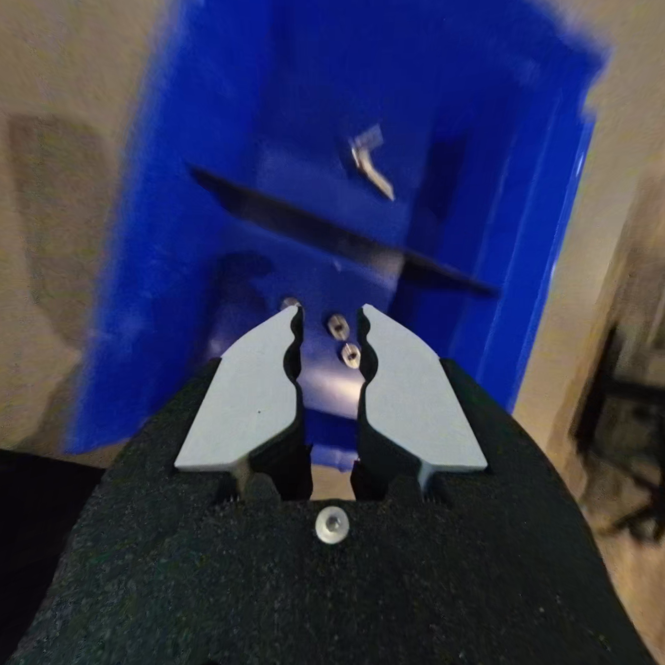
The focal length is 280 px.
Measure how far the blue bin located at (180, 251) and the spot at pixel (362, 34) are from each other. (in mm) 186 mm
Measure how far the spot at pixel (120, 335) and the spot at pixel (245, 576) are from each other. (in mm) 124 mm
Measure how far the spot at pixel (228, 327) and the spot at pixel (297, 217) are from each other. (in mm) 104 mm
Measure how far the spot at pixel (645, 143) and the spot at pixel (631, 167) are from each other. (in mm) 34 mm
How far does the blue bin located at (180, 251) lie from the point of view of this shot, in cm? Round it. 16 cm
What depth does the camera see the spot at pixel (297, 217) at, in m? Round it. 0.23 m
